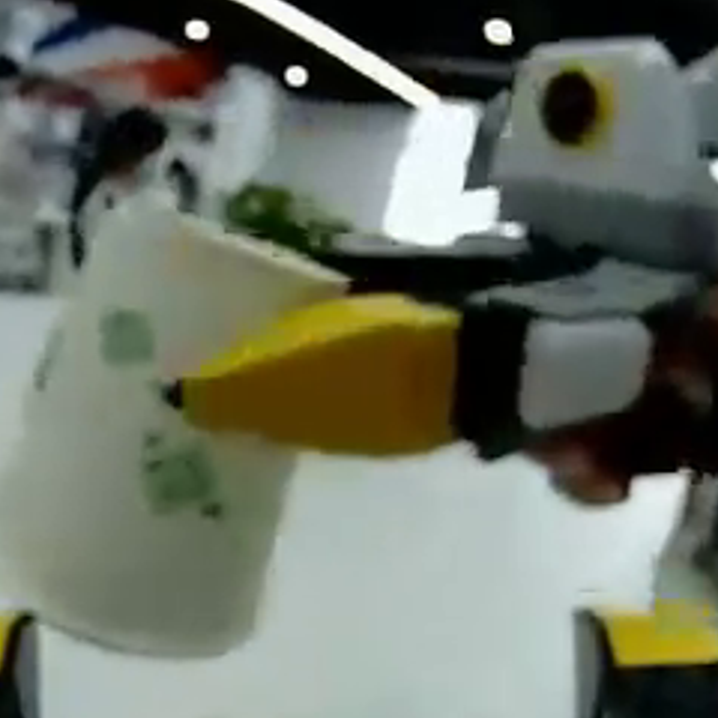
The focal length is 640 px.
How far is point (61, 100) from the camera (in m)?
4.825
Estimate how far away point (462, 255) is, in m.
0.194
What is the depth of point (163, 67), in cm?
535.0
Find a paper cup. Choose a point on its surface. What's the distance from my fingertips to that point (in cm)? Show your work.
Where the fingertips would meet: pixel (277, 593), depth: about 12.4 cm
Paper cup: pixel (136, 522), depth: about 11.3 cm
Ahead = object depth - fingertip depth = 11.3 - 12.4 = -1.1 cm
Right of the fingertips: about -2.6 cm
Down from the fingertips: about -1.8 cm
Total distance = sqrt(ahead^2 + right^2 + down^2) = sqrt((-1.1)^2 + (-2.6)^2 + (-1.8)^2) = 3.3 cm
